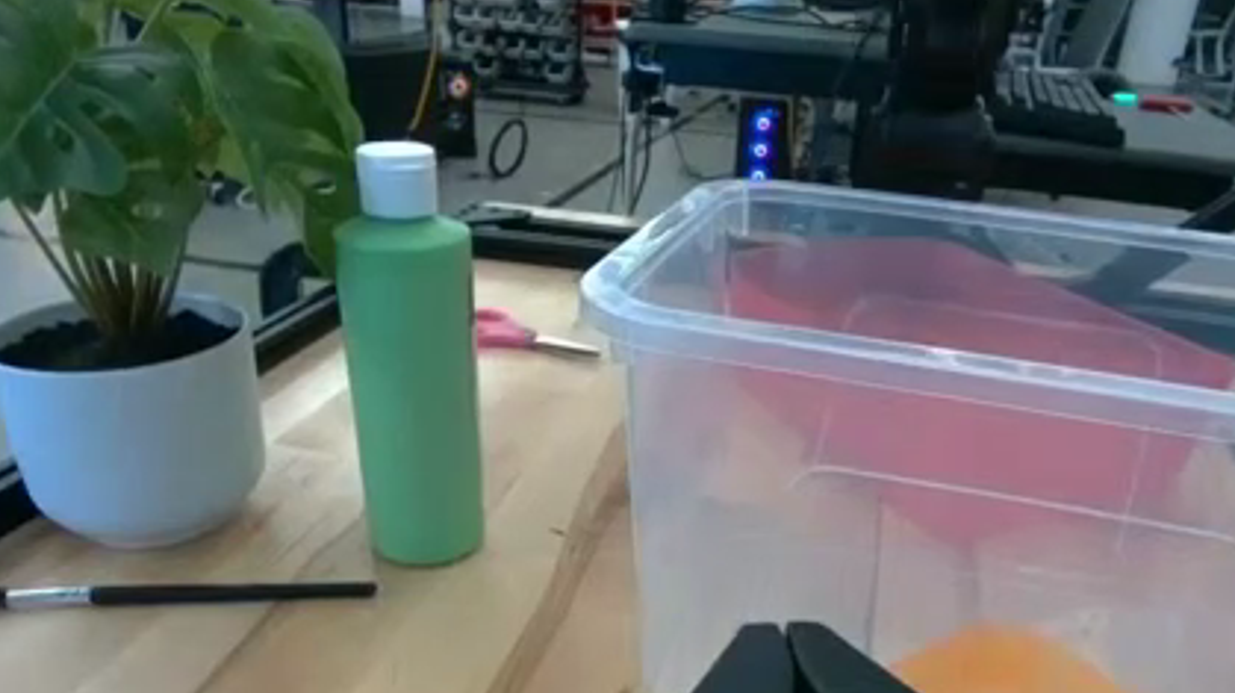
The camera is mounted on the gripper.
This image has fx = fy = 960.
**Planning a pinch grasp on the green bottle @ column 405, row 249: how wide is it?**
Approx. 1.8 in

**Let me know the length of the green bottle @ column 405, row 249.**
Approx. 6.5 in

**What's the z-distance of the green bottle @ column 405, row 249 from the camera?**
Approx. 13.2 in

